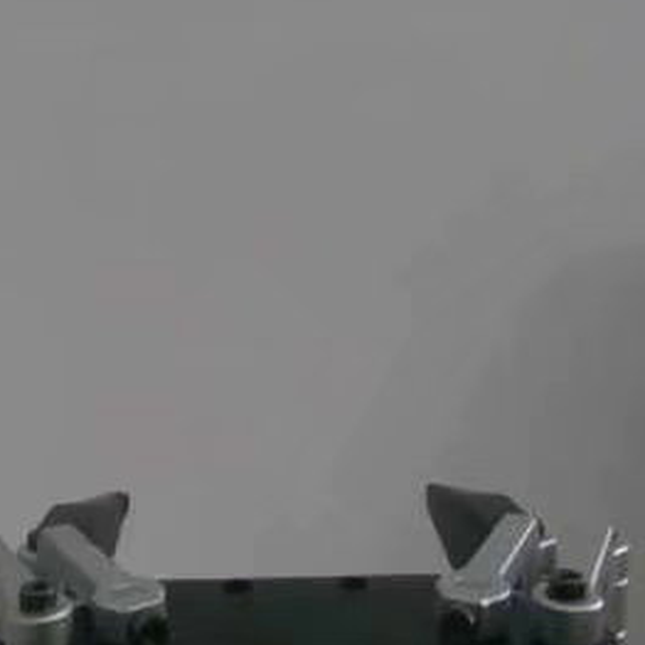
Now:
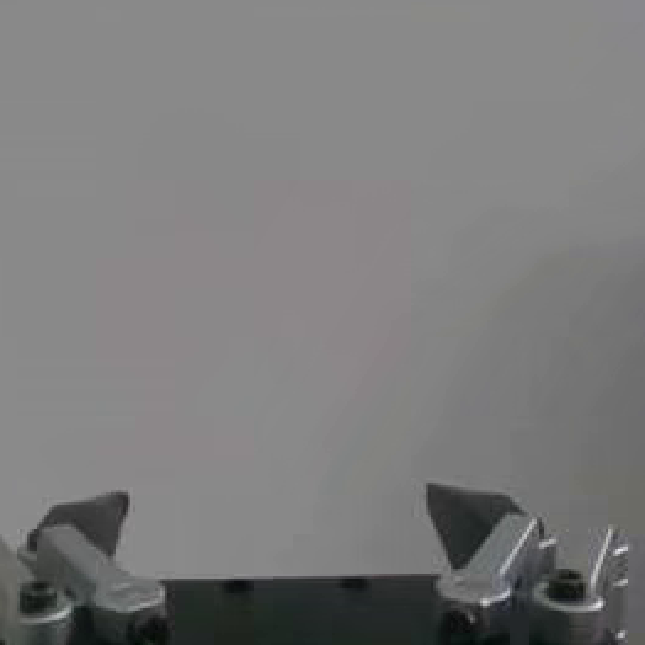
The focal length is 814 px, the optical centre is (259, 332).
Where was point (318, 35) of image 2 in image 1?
[348, 51]
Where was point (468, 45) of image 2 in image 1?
[495, 57]
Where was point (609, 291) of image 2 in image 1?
[638, 295]
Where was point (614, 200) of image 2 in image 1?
[641, 206]
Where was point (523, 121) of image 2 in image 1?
[550, 130]
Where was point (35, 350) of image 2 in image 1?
[80, 362]
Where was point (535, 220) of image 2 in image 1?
[563, 227]
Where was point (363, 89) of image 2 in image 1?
[392, 103]
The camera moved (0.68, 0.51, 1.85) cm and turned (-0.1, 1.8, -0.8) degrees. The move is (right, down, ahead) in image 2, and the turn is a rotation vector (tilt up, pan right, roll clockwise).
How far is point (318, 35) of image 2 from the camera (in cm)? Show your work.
Same point in image 1: (348, 51)
Lens distortion: small
Without the rotation = (348, 51) rotated by (0.1, -1.8, 0.8) degrees = (326, 51)
Parallax in y = 51 − 35 = 16 px
Pixels from centre = 51 − 332 = -281 px
Depth = (focal length × move down − pixels from centre × move ahead) / parallax = (814 × 0.51 − (-281) × 1.85) / 16 = (415.14 − (-519.85)) / 16 = 934.99 / 16 = 58.4 cm
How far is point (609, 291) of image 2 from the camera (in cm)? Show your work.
Same point in image 1: (638, 295)
Lens distortion: small
Without the rotation = (638, 295) rotated by (0.1, -1.8, 0.8) degrees = (608, 299)
Parallax in y = 299 − 291 = 8 px, too small to triangulate
Depth by eye ≈ 62.6 cm
